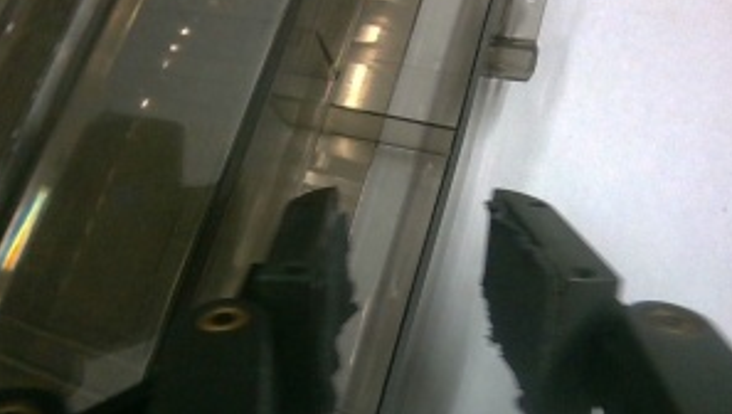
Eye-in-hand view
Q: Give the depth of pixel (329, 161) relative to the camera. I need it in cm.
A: approx. 15 cm
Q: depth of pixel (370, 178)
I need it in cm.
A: approx. 15 cm
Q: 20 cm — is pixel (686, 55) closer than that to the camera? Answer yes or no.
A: yes
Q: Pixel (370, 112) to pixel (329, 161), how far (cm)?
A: approx. 2 cm
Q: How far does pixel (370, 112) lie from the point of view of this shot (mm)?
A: approx. 155 mm
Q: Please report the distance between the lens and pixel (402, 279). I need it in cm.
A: approx. 14 cm
